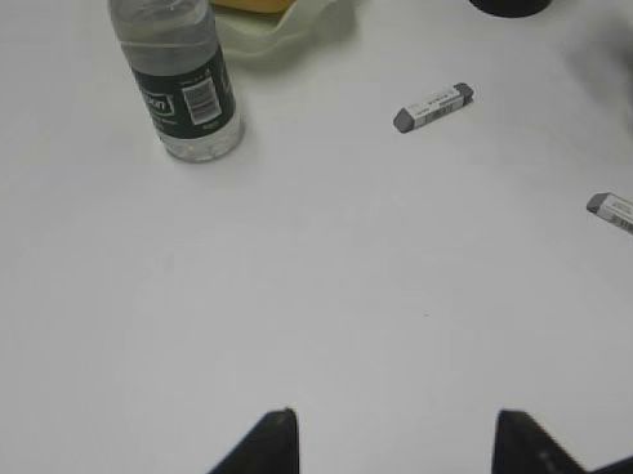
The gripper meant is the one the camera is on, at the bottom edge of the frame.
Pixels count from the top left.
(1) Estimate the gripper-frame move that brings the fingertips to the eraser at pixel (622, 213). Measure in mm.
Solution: right 153 / down 32 / forward 306
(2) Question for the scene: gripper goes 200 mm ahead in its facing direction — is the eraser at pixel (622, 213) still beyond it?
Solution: Yes
